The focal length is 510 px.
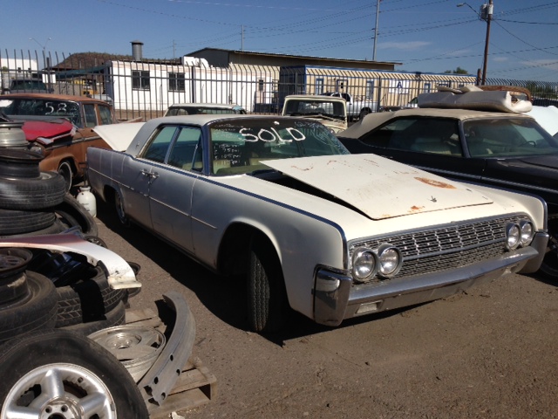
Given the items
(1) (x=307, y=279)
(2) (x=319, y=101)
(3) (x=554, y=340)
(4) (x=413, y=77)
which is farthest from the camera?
(4) (x=413, y=77)

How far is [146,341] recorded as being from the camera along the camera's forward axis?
10.2ft

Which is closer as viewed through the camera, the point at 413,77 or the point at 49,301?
the point at 49,301

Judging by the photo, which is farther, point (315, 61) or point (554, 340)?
point (315, 61)

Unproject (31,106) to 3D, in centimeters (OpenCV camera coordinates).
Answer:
(-410, -171, 843)

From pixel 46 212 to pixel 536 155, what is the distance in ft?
16.6

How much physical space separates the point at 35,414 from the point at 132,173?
3.71m

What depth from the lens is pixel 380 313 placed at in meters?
4.07

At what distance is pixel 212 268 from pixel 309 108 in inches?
337

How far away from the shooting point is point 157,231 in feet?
16.4

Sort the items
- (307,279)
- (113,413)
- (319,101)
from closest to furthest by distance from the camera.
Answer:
(113,413)
(307,279)
(319,101)

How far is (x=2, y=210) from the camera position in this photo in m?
3.99

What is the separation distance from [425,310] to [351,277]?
1.54 m

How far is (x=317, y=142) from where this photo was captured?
490cm

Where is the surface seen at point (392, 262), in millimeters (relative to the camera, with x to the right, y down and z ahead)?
(702, 325, 3137)

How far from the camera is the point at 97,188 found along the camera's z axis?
662cm

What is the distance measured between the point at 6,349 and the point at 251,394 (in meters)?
1.42

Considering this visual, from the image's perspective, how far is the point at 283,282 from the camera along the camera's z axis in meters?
3.51

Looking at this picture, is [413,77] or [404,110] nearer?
[404,110]

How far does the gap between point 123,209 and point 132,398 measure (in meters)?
3.98

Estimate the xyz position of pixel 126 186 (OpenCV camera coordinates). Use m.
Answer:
(-1.67, -0.25, 5.59)

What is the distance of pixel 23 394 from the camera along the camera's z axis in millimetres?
2002

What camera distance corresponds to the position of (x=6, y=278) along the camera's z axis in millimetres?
2414
